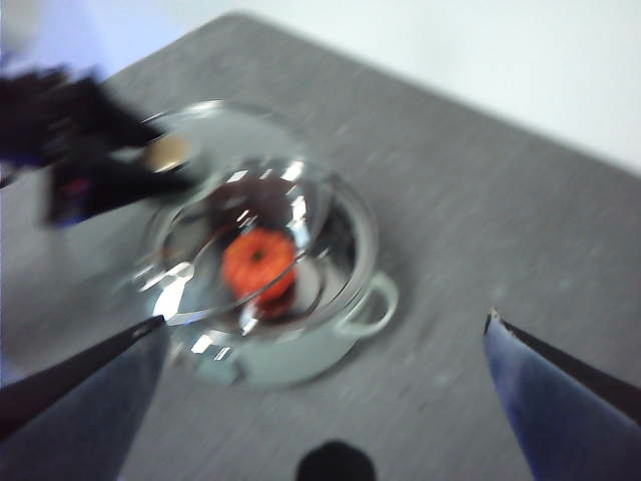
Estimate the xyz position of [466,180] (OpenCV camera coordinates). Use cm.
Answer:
(21.2, -9.0, 69.5)

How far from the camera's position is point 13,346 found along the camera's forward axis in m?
0.527

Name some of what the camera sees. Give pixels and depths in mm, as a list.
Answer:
- pumpkin [258,263]: 477 mm
- pot [290,351]: 414 mm

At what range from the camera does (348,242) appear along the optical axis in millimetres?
505

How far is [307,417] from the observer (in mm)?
485

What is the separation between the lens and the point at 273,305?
508 millimetres

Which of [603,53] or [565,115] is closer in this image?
[603,53]

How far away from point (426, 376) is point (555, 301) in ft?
0.661

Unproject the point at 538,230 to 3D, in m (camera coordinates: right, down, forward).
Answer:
(0.296, -0.012, 0.639)

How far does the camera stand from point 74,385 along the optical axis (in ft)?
0.282

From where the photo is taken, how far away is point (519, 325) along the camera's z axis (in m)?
0.554

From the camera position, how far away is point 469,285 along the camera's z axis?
0.586m

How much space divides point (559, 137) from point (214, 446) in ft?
2.255

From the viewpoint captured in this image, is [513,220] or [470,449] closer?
[470,449]

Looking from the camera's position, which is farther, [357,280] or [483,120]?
[483,120]

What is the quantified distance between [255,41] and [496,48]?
1.560 ft

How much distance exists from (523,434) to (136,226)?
61.5 cm

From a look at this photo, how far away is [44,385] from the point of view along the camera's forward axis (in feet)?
0.281
